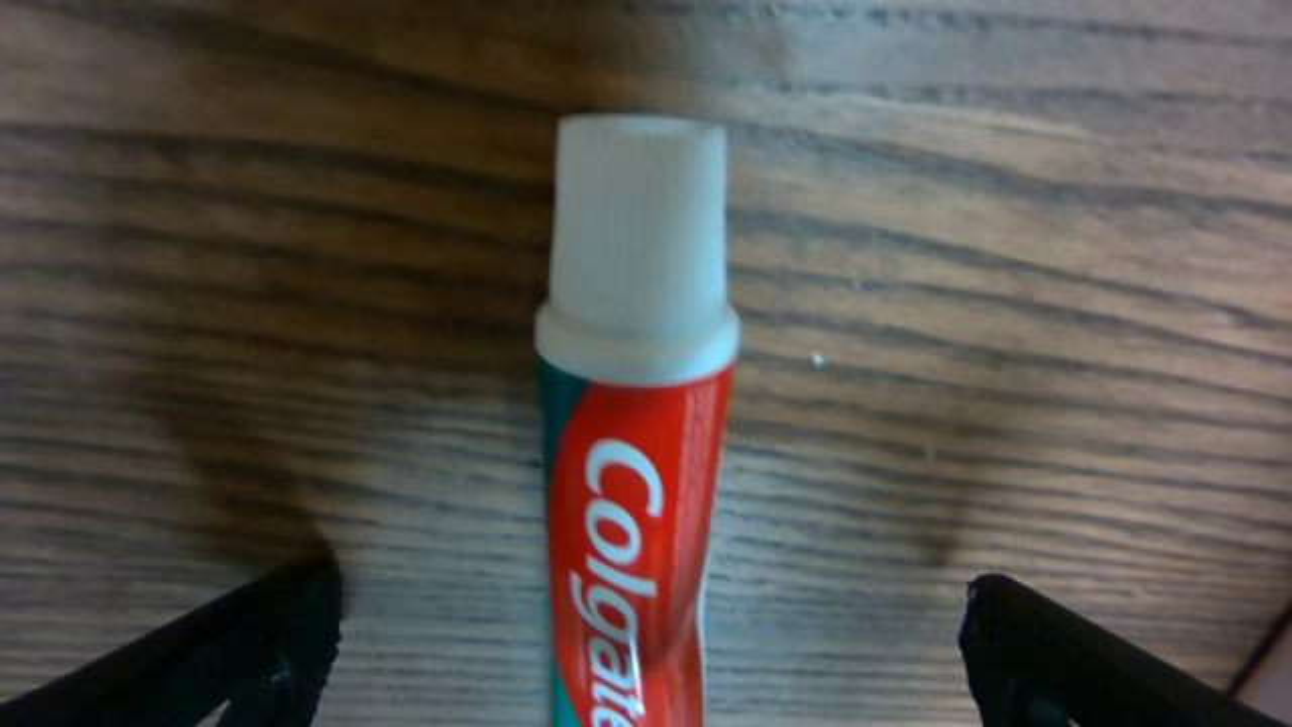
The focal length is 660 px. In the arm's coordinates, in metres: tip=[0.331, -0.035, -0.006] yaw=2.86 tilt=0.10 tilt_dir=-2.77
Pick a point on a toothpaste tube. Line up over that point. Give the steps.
Toothpaste tube: at (638, 324)
Where the gripper would land: (641, 597)
Gap right in the picture ≈ -0.001 m
Gap up in the picture ≈ 0.048 m
Picture right, in the arm's axes = (cos(yaw), sin(yaw)) = (cos(2.86), sin(2.86)) = (-0.961, 0.278)
Picture up, in the arm's axes = (-sin(yaw), cos(yaw)) = (-0.278, -0.961)
Move = gap right × picture right + gap up × picture up = -0.001 × (-0.961, 0.278) + 0.048 × (-0.278, -0.961) = (-0.012, -0.046) m
Goal = tip + move = (0.331, -0.035) + (-0.012, -0.046) = (0.319, -0.081) m
Distance to move = √((-0.012)² + (-0.046)²) = 0.048 m
Lined up to begin with (within 0.02 m)? 0.048 ≥ 0.02, so no
